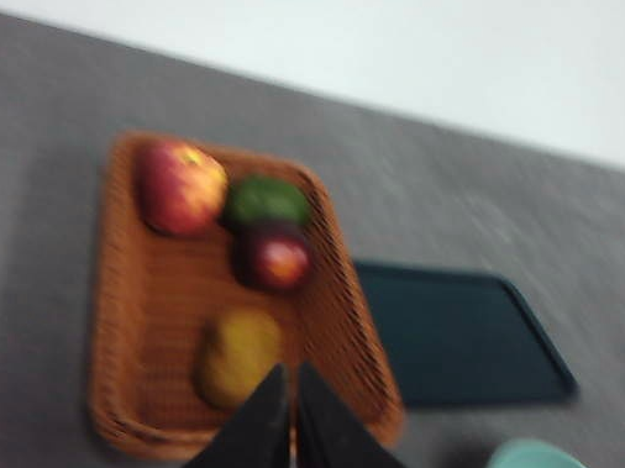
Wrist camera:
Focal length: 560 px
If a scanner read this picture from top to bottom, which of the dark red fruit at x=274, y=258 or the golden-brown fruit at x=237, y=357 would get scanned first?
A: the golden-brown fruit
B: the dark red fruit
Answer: B
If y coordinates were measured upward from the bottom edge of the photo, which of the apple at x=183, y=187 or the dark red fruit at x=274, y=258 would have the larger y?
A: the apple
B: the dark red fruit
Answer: A
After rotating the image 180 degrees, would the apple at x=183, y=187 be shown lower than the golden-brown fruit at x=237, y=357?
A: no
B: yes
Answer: B
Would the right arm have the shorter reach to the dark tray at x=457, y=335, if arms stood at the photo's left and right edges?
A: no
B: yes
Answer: B
